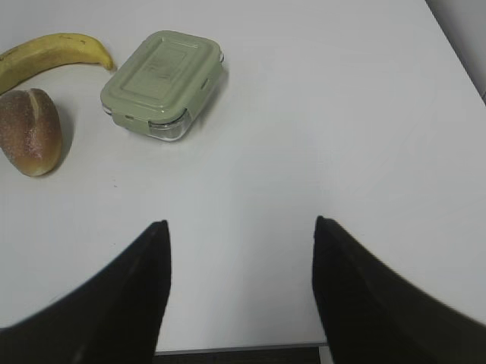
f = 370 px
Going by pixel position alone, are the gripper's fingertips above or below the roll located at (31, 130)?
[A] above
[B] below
B
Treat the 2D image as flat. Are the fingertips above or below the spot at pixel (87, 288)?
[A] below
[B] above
B
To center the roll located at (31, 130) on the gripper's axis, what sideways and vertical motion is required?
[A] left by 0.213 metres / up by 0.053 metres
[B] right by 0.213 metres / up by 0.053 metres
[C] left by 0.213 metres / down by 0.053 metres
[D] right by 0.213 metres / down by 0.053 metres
C
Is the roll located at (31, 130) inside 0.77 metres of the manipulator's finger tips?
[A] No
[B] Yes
B
